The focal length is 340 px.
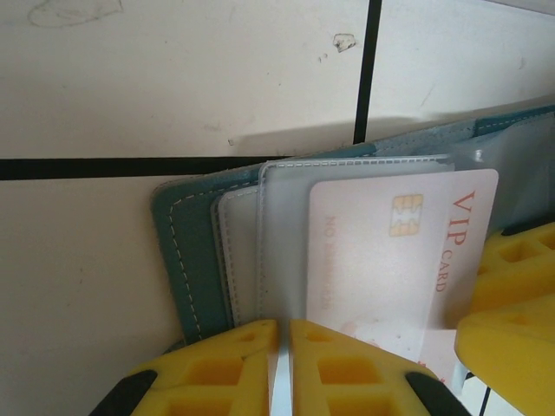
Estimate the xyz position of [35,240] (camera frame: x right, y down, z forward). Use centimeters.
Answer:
(-4.8, 0.6, 6.7)

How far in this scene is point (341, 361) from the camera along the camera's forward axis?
0.229ft

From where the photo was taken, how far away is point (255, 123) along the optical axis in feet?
0.26

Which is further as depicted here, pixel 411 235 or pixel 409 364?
pixel 411 235

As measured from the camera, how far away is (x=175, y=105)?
2.81 inches

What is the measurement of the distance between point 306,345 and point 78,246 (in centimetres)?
5.2

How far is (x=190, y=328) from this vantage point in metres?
0.09

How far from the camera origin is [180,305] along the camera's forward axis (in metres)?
0.08

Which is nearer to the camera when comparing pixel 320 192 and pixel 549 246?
pixel 320 192

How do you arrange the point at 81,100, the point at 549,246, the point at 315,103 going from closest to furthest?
the point at 81,100 < the point at 315,103 < the point at 549,246

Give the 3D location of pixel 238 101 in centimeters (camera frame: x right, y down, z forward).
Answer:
(-0.8, -2.4, 7.7)

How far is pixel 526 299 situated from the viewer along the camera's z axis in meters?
0.10

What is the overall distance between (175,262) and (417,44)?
8.6 centimetres

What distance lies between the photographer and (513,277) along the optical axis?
103mm

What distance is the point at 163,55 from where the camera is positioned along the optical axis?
0.223 feet

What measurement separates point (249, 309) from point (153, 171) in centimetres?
4.2

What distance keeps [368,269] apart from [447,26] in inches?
2.83

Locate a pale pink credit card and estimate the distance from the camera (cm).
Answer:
(381,251), 9.2 cm
